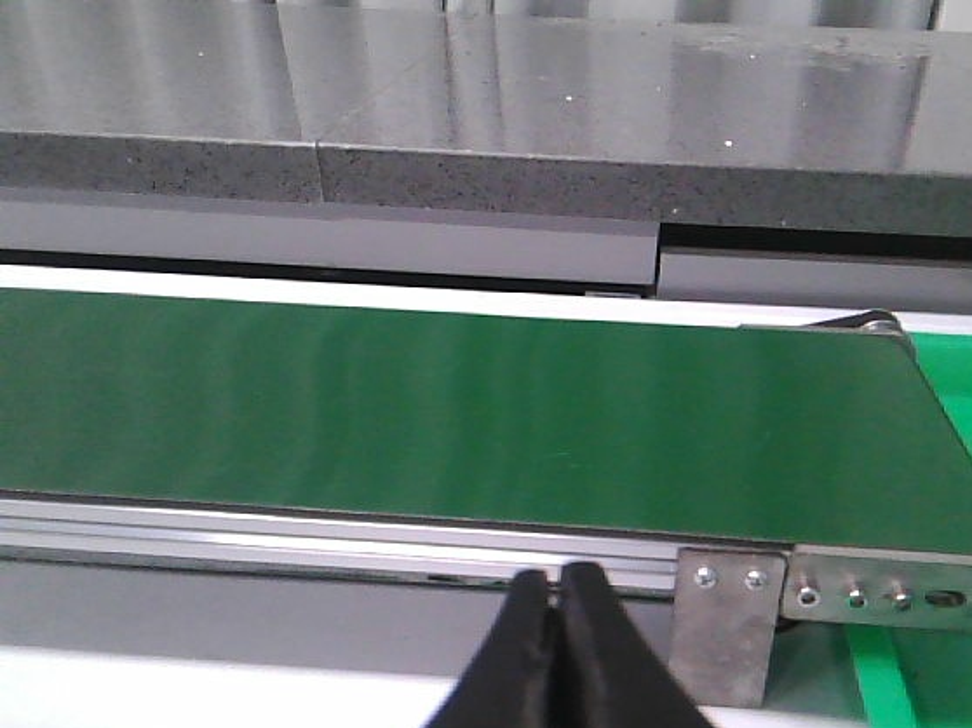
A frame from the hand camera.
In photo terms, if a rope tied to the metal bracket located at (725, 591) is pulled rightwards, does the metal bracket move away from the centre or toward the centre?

away from the centre

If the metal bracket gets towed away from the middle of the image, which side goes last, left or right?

left

